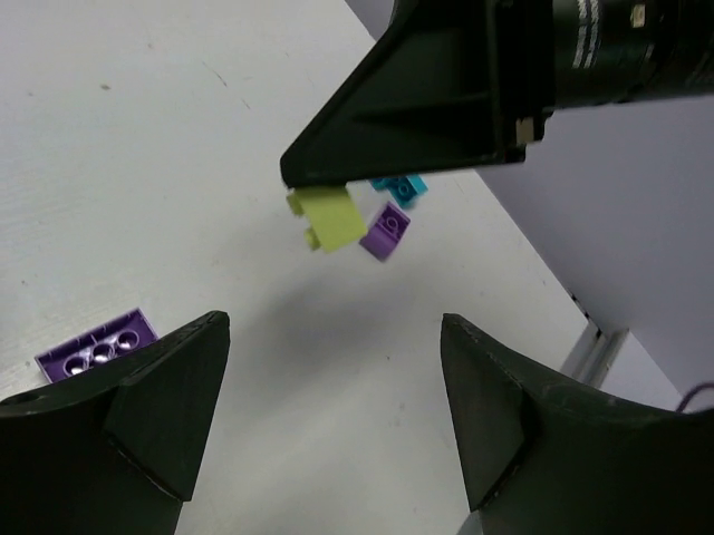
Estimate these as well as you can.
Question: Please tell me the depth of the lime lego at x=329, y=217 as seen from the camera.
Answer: about 6.9 inches

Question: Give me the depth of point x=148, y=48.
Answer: about 16.2 inches

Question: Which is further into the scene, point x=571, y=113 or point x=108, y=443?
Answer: point x=571, y=113

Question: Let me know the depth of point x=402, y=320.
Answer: about 16.9 inches

